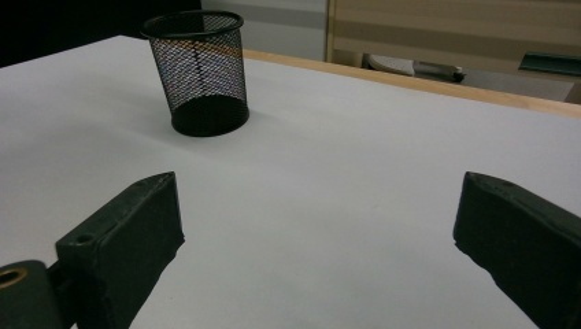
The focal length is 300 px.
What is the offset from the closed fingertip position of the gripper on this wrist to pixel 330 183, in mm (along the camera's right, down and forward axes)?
(24, 9, 124)

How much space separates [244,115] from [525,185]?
9.93 inches

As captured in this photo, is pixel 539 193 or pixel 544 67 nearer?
pixel 539 193

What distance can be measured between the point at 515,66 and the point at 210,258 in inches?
55.86

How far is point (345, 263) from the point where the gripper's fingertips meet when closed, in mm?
89

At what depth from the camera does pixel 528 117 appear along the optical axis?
0.32 metres

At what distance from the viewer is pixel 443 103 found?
0.34 metres

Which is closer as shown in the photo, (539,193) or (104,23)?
(539,193)

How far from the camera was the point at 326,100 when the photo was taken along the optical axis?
35.3cm

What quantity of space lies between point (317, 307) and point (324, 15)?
1.44m

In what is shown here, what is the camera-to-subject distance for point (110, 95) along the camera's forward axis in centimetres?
37.5

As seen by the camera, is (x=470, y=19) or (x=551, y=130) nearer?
(x=551, y=130)

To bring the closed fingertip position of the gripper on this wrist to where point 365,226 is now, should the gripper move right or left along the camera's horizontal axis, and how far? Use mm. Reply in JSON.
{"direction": "right", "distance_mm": 42}

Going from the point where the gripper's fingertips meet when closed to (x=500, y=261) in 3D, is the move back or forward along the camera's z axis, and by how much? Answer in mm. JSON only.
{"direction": "back", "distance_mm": 35}

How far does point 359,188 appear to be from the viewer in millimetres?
231

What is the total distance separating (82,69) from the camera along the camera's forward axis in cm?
45.2

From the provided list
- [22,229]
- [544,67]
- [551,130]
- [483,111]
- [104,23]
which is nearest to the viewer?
[22,229]

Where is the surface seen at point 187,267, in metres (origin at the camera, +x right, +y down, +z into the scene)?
(-0.062, 0.062, 0.178)

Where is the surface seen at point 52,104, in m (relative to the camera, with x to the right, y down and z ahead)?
(-0.286, -0.071, 0.356)

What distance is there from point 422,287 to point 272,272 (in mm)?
86

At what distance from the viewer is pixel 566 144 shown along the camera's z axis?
0.890 ft

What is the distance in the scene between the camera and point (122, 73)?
0.43m

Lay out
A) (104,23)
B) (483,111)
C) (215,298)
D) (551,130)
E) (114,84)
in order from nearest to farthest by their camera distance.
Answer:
1. (215,298)
2. (551,130)
3. (483,111)
4. (114,84)
5. (104,23)

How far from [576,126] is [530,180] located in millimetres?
123

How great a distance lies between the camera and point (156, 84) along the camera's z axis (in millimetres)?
400

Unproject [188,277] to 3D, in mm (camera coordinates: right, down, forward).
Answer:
(-59, 66, 173)

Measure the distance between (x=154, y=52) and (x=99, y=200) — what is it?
0.13 m
